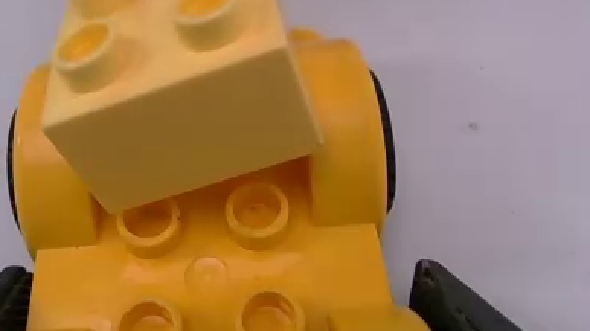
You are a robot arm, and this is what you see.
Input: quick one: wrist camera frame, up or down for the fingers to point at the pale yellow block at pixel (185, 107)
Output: It's up.
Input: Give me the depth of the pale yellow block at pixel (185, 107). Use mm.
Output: About 75 millimeters.
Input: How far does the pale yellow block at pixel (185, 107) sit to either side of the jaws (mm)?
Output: From here, 5 millimeters to the left.
